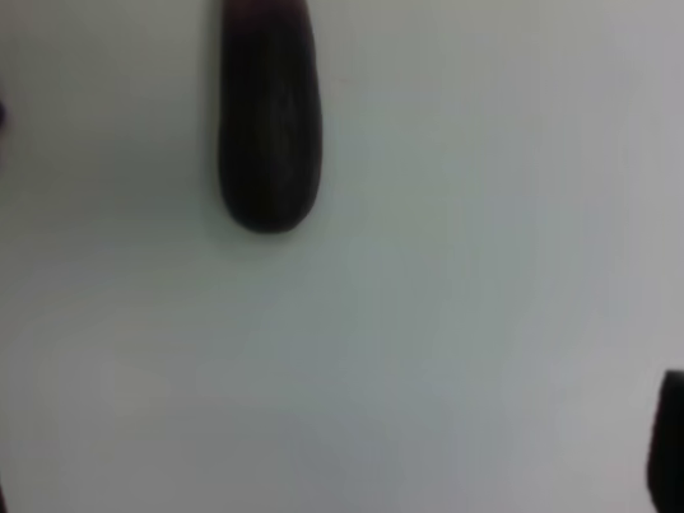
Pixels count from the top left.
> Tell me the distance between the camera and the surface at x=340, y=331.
14.0 inches
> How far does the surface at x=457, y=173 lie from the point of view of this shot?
14.1 inches
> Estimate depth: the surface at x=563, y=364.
14.0 inches
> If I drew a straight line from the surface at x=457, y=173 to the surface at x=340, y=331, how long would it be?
3.6 inches
